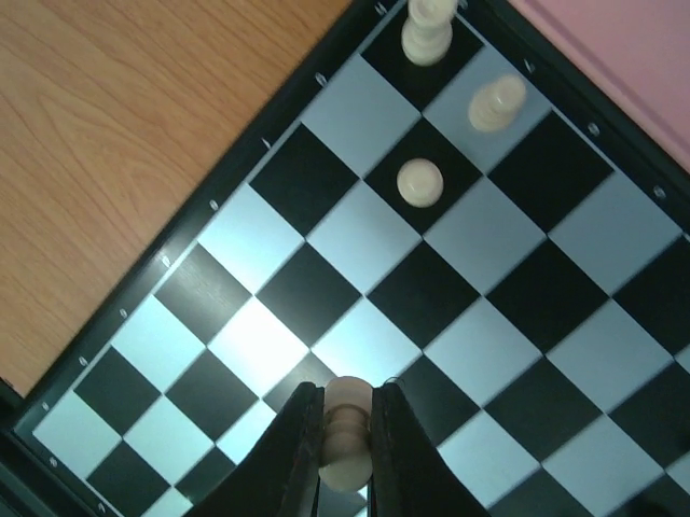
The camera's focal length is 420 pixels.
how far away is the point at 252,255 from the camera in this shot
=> 0.169 metres
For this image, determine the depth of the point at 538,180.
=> 0.150 metres
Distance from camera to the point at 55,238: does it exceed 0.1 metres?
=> yes
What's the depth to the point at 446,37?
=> 0.140 metres
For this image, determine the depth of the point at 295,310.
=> 0.170 metres
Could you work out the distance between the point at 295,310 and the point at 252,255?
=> 0.028 metres
